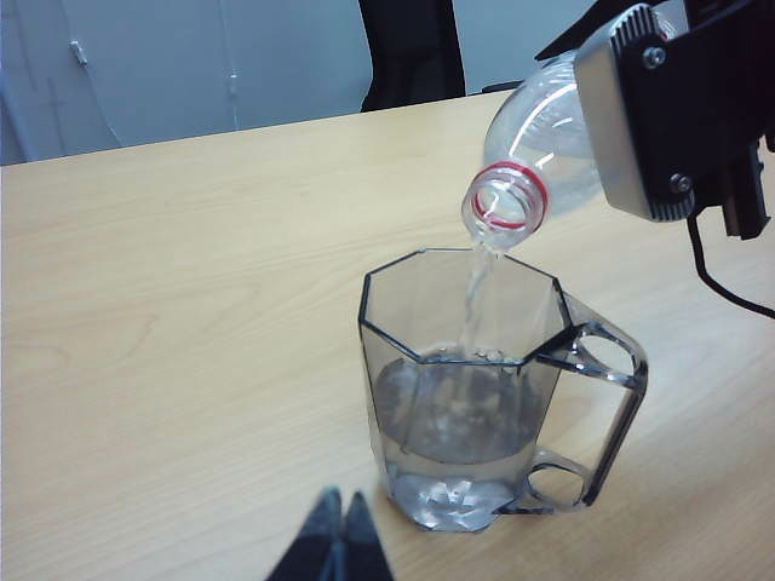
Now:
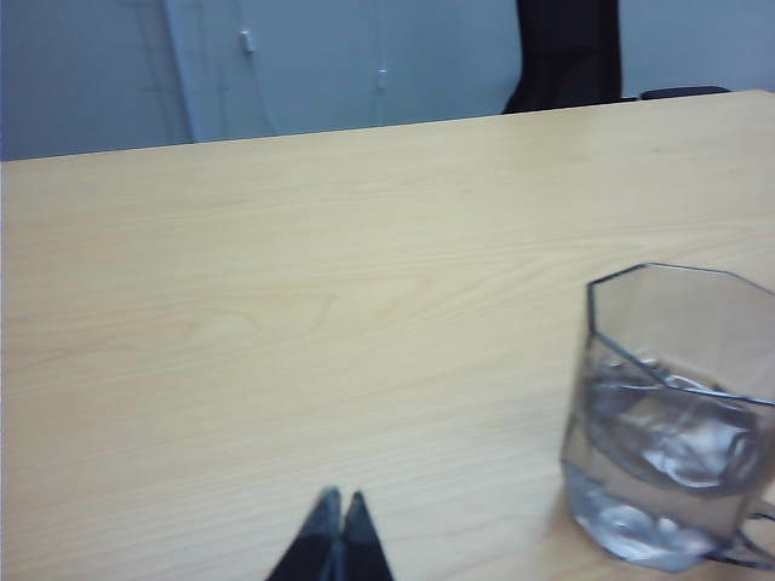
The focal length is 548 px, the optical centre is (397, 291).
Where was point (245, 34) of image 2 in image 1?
[75, 44]
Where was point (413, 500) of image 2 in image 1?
[233, 512]
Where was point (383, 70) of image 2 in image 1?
[233, 75]
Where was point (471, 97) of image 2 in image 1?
[329, 99]
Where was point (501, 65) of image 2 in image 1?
[355, 67]
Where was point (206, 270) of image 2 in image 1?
[11, 303]
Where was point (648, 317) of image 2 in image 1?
[431, 299]
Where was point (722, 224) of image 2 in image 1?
hidden
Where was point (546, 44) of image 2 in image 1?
[392, 44]
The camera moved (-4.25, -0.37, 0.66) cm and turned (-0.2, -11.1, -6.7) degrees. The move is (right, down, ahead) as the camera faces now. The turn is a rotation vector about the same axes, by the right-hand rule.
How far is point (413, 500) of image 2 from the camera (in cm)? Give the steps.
In image 1: (233, 512)
Lens distortion: small
With the camera's turn undone = (233, 512) rotated by (0.2, 11.1, 6.7) degrees = (320, 487)
Parallax in x = 320 - 413 = -93 px
Pixels from centre = 320 - 397 = -77 px
Depth = (focal length × move right - pixels from centre × move ahead) / parallax = (548 × (-4.25) - (-77) × 0.66) / (-93) = (-2329 - (-50.82)) / (-93) = -2278.18 / (-93) = 24.5 cm
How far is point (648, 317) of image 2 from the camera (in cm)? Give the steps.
In image 1: (431, 299)
Lens distortion: small
With the camera's turn undone = (431, 299) rotated by (0.2, 11.1, 6.7) degrees = (539, 308)
Parallax in x = 539 - 648 = -109 px
Pixels from centre = 539 - 397 = 142 px
Depth = (focal length × move right - pixels from centre × move ahead) / parallax = (548 × (-4.25) - 142 × 0.66) / (-109) = (-2329 - 93.72) / (-109) = -2422.72 / (-109) = 22.2 cm
